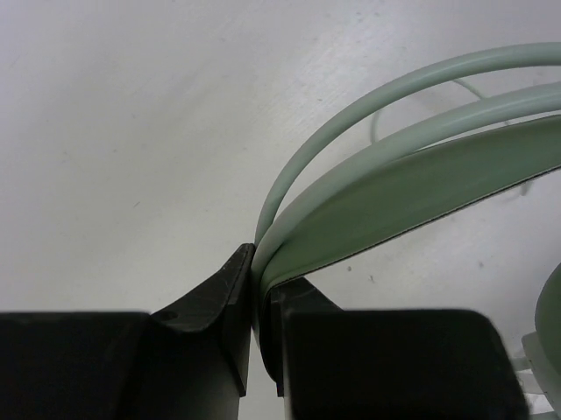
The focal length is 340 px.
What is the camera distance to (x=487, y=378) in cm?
3.0

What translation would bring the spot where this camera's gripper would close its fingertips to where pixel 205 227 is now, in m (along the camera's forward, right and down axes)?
(0.242, -0.082, -0.001)

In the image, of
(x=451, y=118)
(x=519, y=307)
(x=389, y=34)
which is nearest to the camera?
(x=451, y=118)

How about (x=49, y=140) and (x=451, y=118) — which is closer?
(x=451, y=118)

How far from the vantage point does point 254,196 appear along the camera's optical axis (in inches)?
15.10

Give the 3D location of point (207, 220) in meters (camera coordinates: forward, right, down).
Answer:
(0.390, -0.086, 0.006)

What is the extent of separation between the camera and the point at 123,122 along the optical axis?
38.0 centimetres

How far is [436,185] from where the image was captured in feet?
0.313

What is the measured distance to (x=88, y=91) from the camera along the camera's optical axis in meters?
0.378

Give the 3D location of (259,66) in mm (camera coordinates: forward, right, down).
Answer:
(364, -24, -159)

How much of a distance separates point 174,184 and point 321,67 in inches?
8.04

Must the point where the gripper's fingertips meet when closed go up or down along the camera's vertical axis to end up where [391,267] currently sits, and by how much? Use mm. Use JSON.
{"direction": "down", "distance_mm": 43}

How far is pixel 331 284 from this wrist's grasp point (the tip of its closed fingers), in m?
0.259

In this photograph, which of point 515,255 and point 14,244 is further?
point 14,244

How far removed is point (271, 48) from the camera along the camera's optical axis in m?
0.361

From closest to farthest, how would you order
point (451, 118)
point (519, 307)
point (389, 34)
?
1. point (451, 118)
2. point (389, 34)
3. point (519, 307)

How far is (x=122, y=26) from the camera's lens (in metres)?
0.367

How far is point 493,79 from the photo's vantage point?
1.155ft

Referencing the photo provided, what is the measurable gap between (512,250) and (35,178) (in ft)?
1.801

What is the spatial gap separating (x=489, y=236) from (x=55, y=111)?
505mm

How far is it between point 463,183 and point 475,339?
0.232ft

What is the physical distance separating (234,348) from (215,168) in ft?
1.034

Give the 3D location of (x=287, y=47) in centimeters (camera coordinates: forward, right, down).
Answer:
(36.0, 0.5, -17.7)

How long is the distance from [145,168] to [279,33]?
0.207 m

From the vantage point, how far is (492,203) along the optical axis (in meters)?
0.371

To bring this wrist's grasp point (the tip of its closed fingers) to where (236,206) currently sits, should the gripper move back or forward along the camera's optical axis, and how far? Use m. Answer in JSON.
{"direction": "forward", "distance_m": 0.237}
